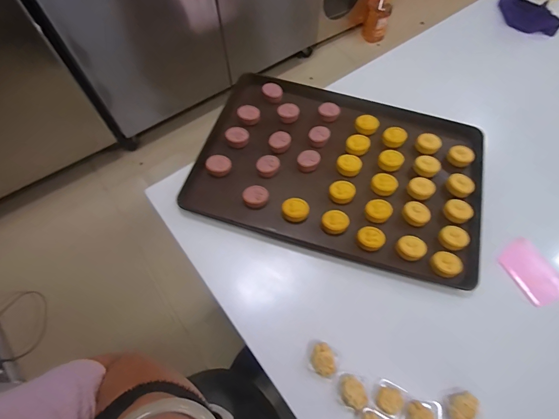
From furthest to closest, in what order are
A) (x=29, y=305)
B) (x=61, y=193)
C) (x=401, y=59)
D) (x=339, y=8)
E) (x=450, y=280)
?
1. (x=339, y=8)
2. (x=61, y=193)
3. (x=29, y=305)
4. (x=401, y=59)
5. (x=450, y=280)

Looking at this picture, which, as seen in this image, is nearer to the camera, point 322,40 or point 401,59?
point 401,59

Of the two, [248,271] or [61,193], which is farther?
[61,193]

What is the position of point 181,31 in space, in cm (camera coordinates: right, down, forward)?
(-48.2, -87.9, 165.2)

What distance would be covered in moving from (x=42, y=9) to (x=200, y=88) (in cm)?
78.5

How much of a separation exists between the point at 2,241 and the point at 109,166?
0.63 m

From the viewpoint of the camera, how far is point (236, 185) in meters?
0.75

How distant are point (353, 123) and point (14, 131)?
4.810 ft

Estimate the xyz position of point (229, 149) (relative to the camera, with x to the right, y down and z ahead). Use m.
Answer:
(-0.113, -0.137, 0.764)

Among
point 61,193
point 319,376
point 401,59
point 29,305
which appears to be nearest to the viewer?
point 319,376

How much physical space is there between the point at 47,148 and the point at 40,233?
0.50 m

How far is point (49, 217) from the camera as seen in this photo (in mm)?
1790

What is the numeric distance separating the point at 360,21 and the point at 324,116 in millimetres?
1767

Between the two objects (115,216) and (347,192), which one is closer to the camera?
(347,192)

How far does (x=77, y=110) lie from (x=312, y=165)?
1.33m

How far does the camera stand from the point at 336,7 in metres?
2.00

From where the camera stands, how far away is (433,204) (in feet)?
2.31

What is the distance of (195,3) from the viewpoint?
148.6cm

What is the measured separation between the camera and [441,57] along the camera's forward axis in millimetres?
1093

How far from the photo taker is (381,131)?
2.536 feet

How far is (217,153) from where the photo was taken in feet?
2.41

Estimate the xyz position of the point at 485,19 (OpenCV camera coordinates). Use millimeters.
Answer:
(673, -619, 1041)

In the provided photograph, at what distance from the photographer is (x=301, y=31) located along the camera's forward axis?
199.7 cm
